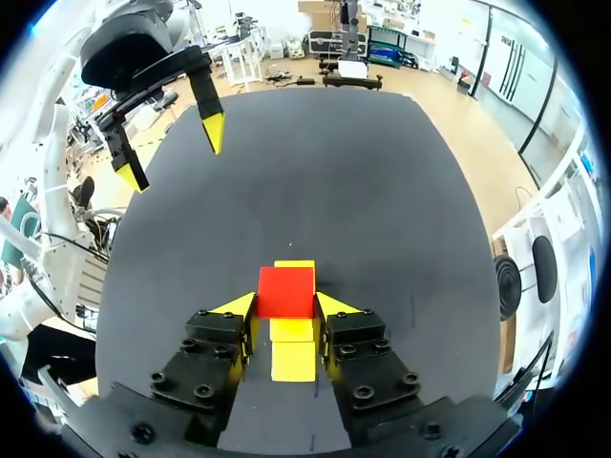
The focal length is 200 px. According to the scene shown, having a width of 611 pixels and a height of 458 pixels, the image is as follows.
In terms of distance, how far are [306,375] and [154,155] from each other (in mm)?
519

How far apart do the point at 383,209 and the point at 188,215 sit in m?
0.29

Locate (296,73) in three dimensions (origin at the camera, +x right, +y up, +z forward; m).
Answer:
(0.050, 2.037, 2.219)

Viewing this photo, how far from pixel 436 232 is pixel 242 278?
0.896 ft

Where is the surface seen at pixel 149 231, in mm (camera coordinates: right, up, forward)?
(-244, -15, 282)

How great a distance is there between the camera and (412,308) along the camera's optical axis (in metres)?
0.20

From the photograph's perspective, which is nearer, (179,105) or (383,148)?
(383,148)

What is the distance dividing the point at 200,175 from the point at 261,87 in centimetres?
238.4

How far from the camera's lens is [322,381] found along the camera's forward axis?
0.17 m

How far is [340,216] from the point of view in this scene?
0.26 meters

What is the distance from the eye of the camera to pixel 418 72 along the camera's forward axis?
7.606ft

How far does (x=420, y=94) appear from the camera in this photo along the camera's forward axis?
1846 mm

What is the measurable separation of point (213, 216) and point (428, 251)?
1.012 ft

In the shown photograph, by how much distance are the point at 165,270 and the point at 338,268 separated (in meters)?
0.24

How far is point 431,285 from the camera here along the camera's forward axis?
8.02 inches

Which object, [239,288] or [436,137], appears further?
[436,137]

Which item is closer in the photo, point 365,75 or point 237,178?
point 237,178

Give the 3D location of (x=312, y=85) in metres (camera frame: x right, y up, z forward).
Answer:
(0.238, 1.644, 2.007)

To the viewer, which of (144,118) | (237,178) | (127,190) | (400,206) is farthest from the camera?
(144,118)

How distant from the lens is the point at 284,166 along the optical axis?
1.035ft

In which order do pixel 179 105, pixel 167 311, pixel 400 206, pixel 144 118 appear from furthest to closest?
pixel 179 105
pixel 144 118
pixel 400 206
pixel 167 311

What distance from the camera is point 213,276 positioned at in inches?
9.40

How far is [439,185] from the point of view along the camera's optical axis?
27.5cm
